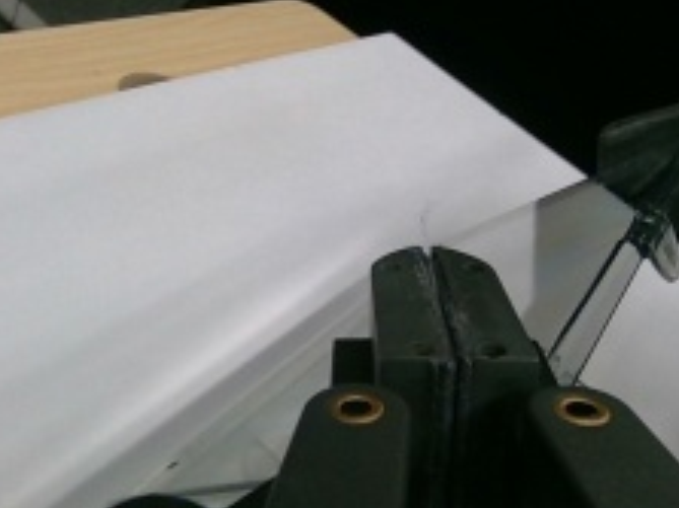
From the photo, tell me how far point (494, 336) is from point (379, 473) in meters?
0.029

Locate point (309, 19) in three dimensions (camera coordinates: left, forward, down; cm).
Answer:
(2.7, 60.8, -21.4)

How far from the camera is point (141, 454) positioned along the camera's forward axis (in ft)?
0.781

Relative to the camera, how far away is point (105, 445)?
0.773ft

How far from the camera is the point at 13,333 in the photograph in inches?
10.01

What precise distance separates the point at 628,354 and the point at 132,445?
0.289 m

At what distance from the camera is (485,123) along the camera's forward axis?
53.8 cm

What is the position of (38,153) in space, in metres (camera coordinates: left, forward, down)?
(0.146, 0.328, -0.049)

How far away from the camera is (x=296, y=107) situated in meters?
0.445

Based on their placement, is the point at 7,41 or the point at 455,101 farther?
the point at 455,101

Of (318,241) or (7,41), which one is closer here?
(318,241)

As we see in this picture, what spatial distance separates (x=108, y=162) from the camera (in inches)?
13.44

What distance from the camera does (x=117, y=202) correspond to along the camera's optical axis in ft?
1.059

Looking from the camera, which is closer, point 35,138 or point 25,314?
point 25,314

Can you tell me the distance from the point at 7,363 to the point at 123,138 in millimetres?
153

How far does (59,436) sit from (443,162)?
31.5 cm

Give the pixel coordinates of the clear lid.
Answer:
[576,263]

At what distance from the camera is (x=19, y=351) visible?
0.250 m
